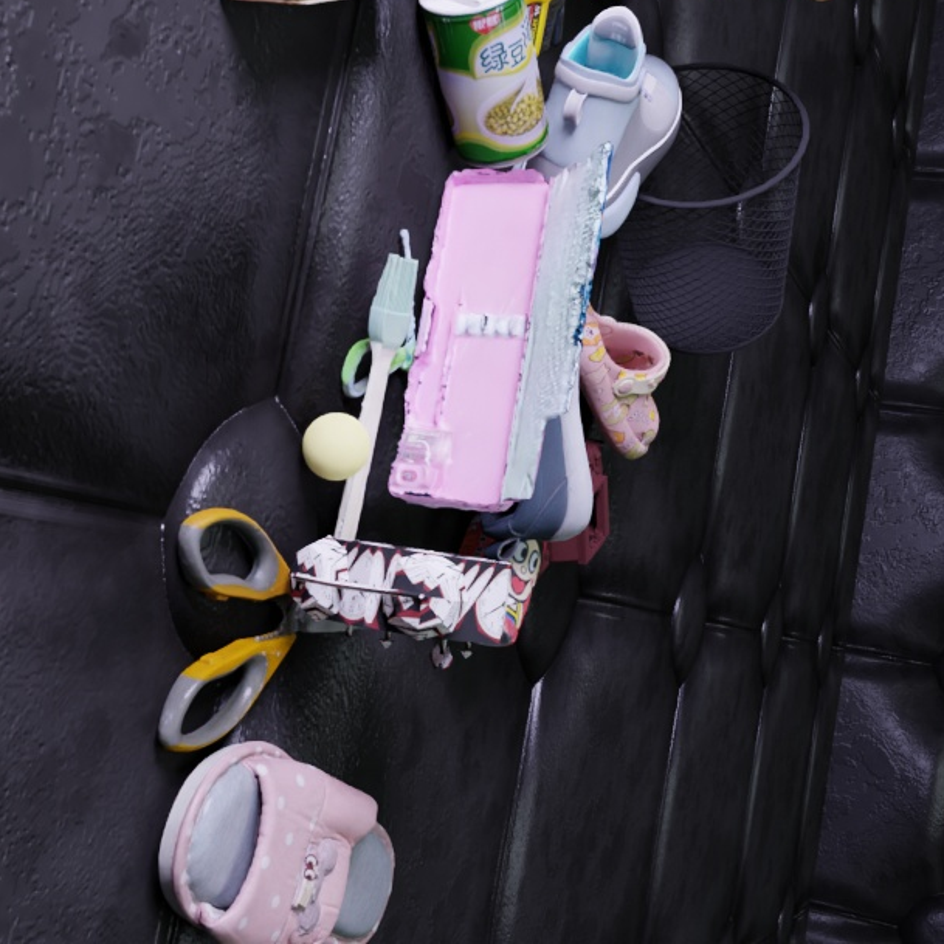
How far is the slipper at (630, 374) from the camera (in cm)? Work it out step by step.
Opposite edges: (639, 325), (617, 452)
Physical size across the line of sight ≈ 11.1 cm
Size in the image = √((639 − 617)² + (452 − 325)²) = 129 px
Focal length ≈ 1420 px
Distance = focal length × physical size ÷ size in the image = 1420 × 11.1 ÷ 129 = 122.2 cm
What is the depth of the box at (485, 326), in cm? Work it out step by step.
Opposite edges: (527, 170), (469, 511)
Physical size across the line of sight ≈ 22.1 cm
Size in the image = √((527 − 469)² + (511 − 170)²) = 346 px
Distance = focal length × physical size ÷ size in the image = 1420 × 22.1 ÷ 346 = 90.7 cm
